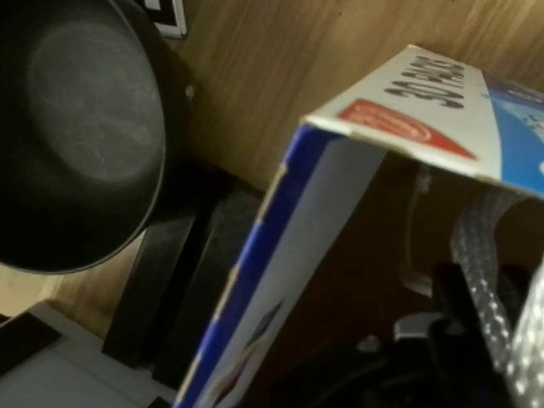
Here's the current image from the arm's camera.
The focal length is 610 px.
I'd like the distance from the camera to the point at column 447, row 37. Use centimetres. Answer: 32.3 cm.
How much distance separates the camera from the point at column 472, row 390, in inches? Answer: 3.7 in.
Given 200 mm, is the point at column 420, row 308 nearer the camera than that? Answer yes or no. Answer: No.
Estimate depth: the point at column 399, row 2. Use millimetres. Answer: 326 mm.
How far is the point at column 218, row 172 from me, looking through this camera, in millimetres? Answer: 383 mm.
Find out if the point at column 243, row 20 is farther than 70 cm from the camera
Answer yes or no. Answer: No.
